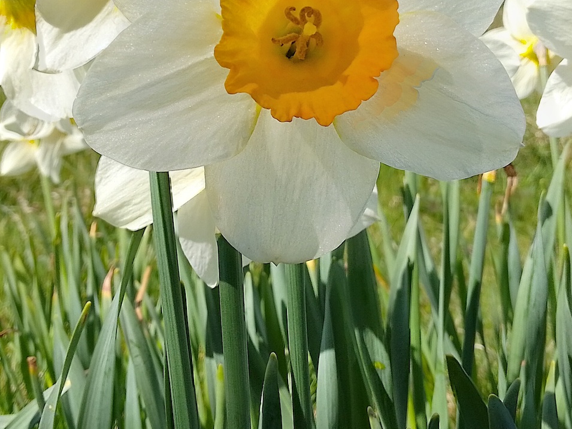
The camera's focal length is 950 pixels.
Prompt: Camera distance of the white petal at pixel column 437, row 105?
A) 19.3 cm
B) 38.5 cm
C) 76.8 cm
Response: A

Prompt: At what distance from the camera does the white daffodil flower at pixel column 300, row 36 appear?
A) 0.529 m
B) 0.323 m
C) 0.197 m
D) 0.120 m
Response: C

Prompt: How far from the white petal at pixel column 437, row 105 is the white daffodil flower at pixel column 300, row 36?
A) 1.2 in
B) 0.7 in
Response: A

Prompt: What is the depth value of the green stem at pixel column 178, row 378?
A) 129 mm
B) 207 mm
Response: B

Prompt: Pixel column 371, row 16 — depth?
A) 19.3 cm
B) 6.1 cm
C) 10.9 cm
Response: A

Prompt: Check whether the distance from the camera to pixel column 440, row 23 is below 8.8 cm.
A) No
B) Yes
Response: A

